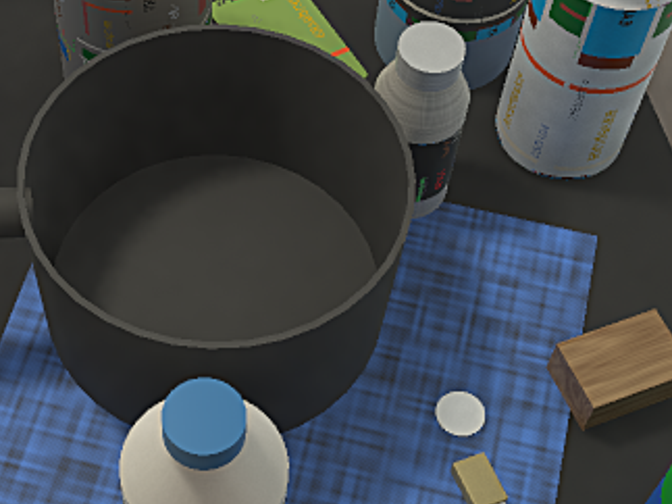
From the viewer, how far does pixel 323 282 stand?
2.220 feet

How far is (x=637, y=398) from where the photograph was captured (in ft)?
2.111

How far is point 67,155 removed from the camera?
2.117 ft

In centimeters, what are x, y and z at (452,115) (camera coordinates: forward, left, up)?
(64.7, -5.3, 6.2)

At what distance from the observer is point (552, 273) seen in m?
0.695

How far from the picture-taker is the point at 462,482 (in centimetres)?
62.0

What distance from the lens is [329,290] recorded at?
0.674 meters

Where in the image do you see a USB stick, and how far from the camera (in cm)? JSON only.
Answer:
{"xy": [483, 492], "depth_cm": 61.8}

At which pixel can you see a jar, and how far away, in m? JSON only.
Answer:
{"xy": [596, 23], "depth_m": 0.629}

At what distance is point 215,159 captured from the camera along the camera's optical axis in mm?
712

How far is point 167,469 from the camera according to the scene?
492mm

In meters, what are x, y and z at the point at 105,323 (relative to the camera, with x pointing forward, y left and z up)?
(0.553, 0.093, -0.029)
